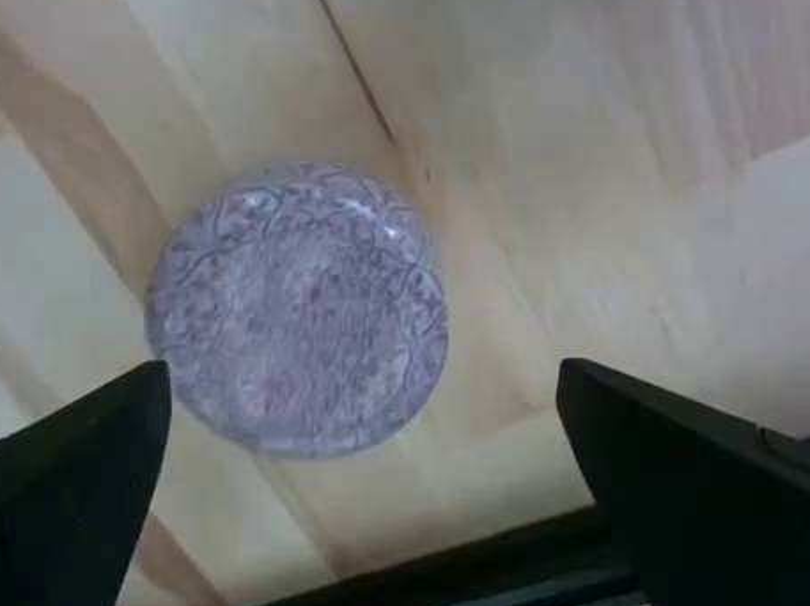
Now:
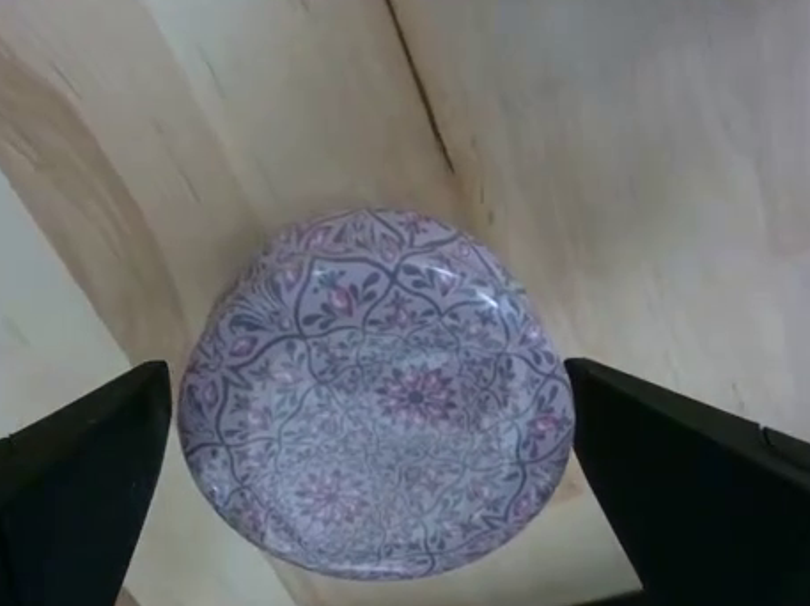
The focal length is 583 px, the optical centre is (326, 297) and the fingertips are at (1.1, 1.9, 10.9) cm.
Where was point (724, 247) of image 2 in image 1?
[625, 192]
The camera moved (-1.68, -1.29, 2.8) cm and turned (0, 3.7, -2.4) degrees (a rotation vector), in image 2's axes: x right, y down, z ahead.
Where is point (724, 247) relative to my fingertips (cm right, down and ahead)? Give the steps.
Match in image 1: (625, 192)
Lens distortion: small
Without the rotation = (625, 192) rotated by (0, -3.7, 2.4) degrees = (583, 207)
Disparity in x = 583 - 724 = -141 px
Pixels from centre = 583 - 326 = 257 px
Depth = (focal length * move right - pixels from centre * move ahead) / disparity = (583 * (-1.68) - 257 * 2.8) / (-141) = (-979.44 - 719.6) / (-141) = -1699.04 / (-141) = 12.0 cm
Right of the camera = (x - centre x) * depth / focal length = (724 - 326) * 12.0 / 583 = 8.2 cm
Down from the camera = (y - centre y) * depth / focal length = (247 - 297) * 12.0 / 583 = -1.0 cm
From the fingertips = (right, down, depth) - fingertips = (8.2, -1.0, 12.0) - (1.1, 1.9, 10.9) = (7.1, -2.9, 1.1) cm
Would the fingertips close on that exact spot? no
